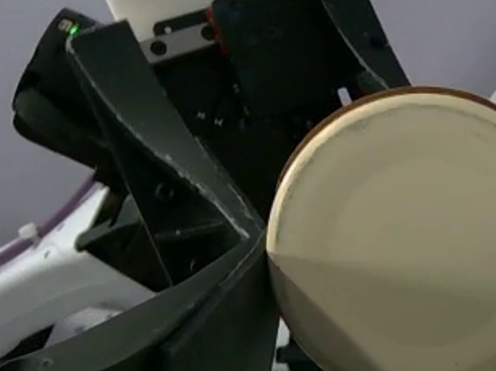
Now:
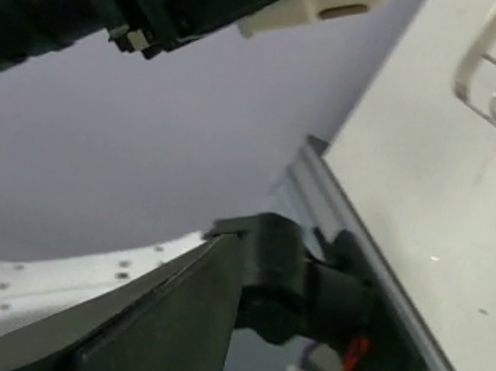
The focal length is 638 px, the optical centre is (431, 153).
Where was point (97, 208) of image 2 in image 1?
hidden
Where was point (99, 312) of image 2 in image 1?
on the gripper
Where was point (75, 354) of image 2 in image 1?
on the gripper
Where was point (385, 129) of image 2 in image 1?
hidden
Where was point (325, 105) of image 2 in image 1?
hidden
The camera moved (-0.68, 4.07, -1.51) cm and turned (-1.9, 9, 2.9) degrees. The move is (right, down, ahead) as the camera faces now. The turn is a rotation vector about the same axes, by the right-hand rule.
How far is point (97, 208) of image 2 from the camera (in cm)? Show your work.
Match in image 1: hidden, so can't triangulate
Depth by eye ≈ 72.8 cm
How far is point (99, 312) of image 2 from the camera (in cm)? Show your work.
Match in image 1: it moves with the camera, so can't triangulate
Depth by eye ≈ 9.5 cm
